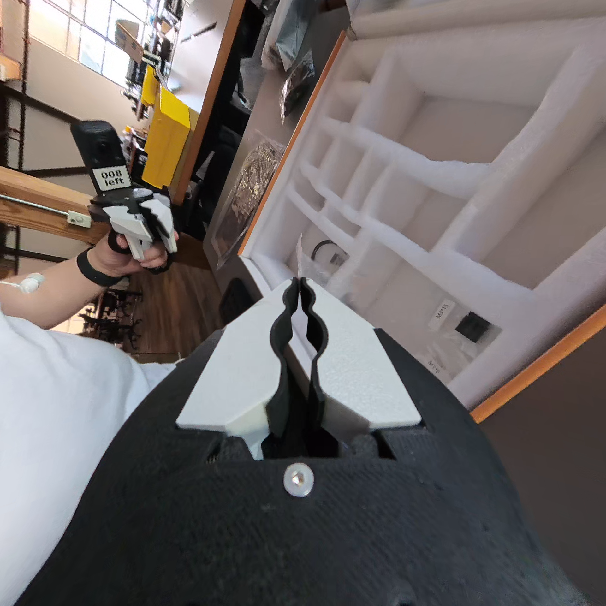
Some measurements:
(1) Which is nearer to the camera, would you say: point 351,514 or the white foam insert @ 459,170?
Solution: point 351,514
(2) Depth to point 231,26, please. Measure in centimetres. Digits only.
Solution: 76.4
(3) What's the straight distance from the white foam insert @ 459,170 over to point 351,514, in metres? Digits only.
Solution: 0.205
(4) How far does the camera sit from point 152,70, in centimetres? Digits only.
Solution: 234.9
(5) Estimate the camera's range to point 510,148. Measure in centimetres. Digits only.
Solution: 15.1
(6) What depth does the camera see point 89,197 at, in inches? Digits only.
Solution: 76.8
